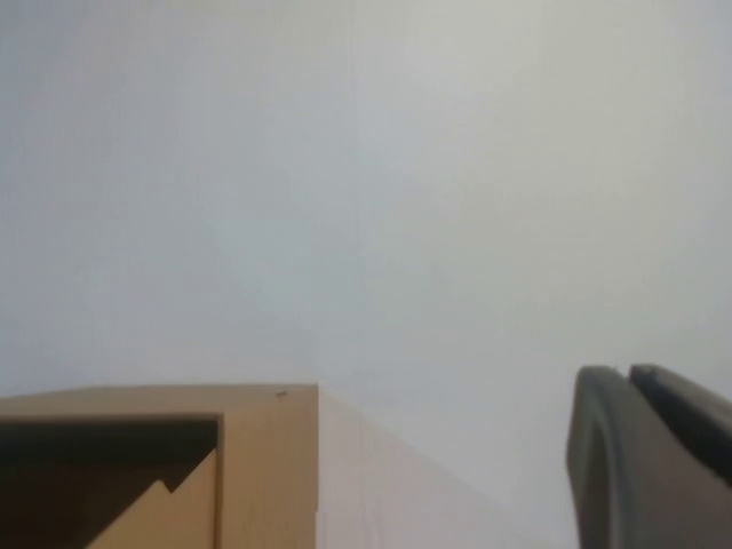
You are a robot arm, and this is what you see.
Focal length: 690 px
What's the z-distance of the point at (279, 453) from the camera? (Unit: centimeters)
about 61 cm
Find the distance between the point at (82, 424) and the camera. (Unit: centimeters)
about 48 cm
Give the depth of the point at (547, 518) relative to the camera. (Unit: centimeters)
about 75 cm
